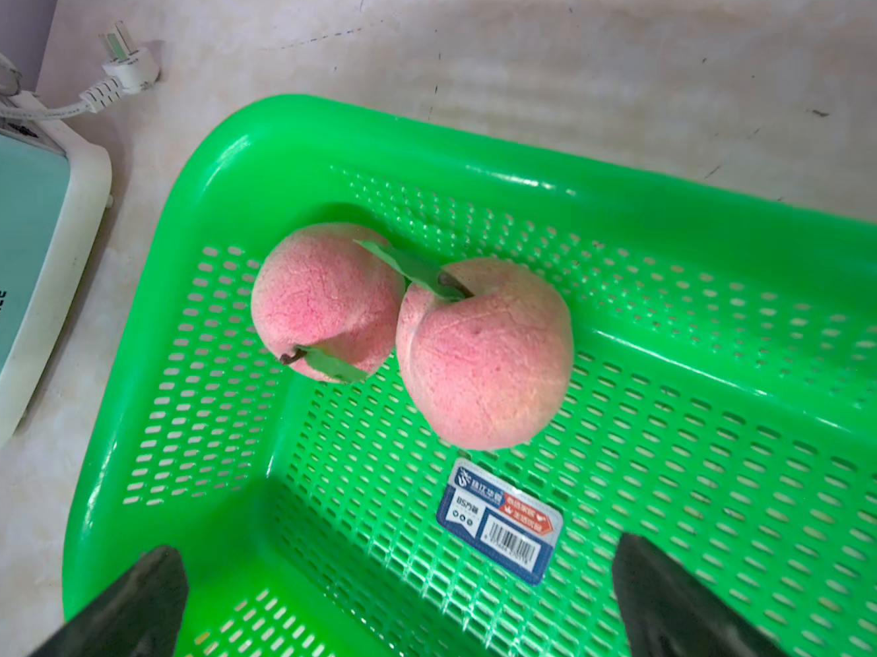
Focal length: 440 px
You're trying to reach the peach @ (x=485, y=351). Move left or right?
right
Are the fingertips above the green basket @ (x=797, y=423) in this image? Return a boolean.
false
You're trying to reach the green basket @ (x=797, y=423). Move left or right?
right
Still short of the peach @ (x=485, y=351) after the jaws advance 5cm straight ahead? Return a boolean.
true
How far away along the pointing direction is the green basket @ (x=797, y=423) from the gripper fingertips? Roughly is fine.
8cm
